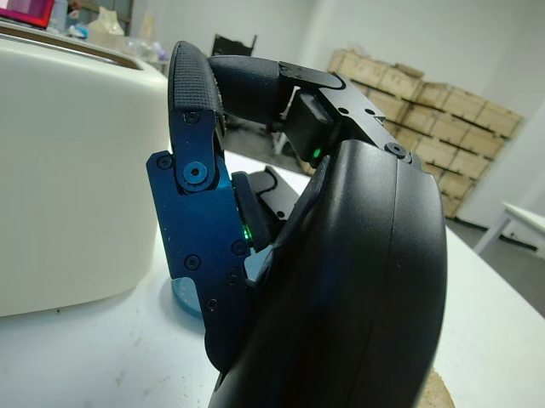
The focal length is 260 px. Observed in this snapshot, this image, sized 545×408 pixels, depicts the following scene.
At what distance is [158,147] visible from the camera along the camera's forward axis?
0.555ft

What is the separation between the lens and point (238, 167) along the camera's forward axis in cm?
56.1
